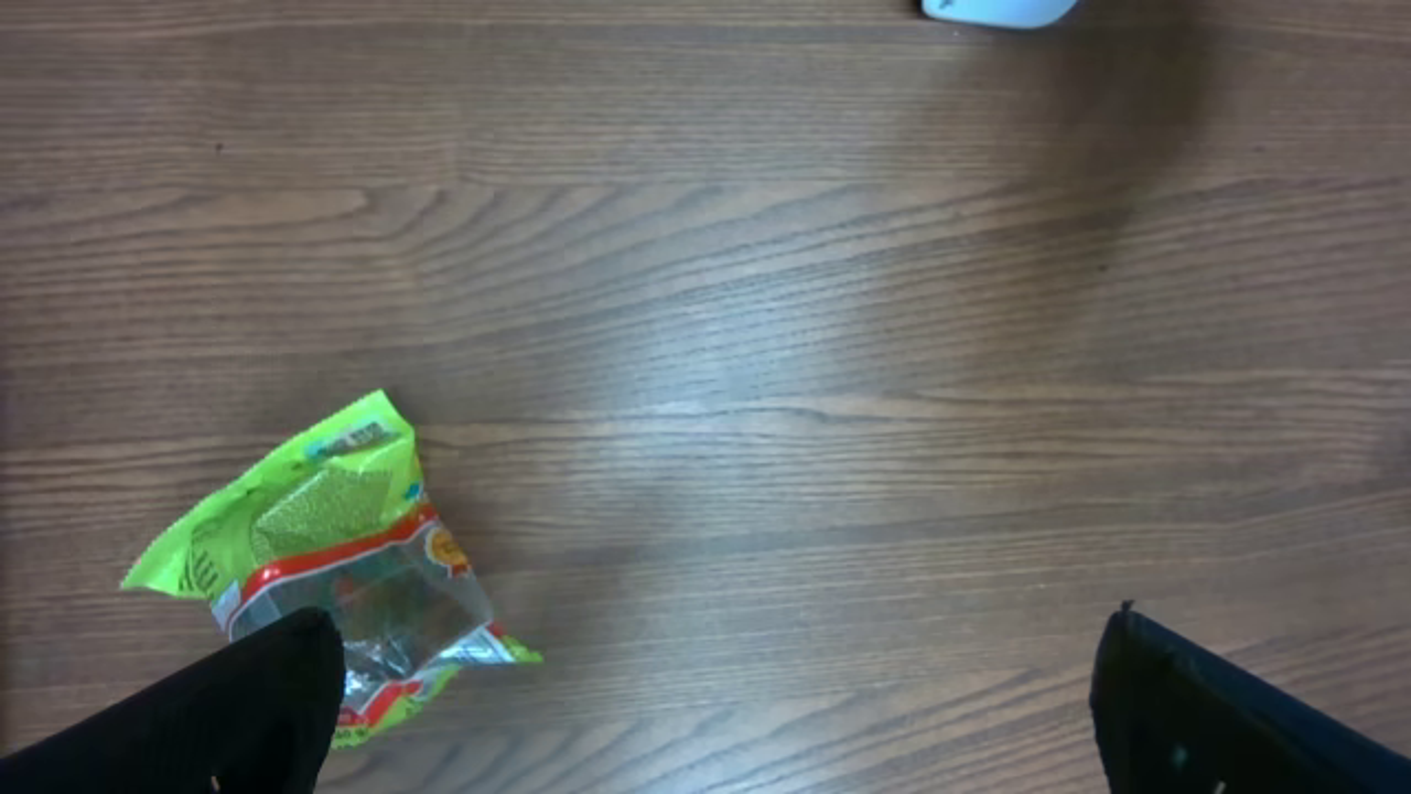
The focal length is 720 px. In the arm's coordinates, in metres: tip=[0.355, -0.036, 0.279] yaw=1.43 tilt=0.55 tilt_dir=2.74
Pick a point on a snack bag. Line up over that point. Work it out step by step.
Snack bag: pixel (320, 532)
Going straight down, the gripper lands at: (621, 499)
Offset right in the picture ≈ -0.132 m
Offset up in the picture ≈ -0.012 m
Picture right, in the arm's axes = (cos(yaw), sin(yaw)) = (cos(1.43), sin(1.43)) = (0.140, 0.990)
Picture up, in the arm's axes = (-sin(yaw), cos(yaw)) = (-0.990, 0.140)
Move = offset right × picture right + offset up × picture up = -0.132 × (0.140, 0.990) + (-0.012) × (-0.990, 0.140) = (-0.007, -0.132) m
Target = tip + move = (0.355, -0.036) + (-0.007, -0.132) = (0.348, -0.168) m
Distance to move = √((-0.007)² + (-0.132)²) = 0.132 m
Already lined up (within 0.02 m)? 0.132 ≥ 0.02, so no
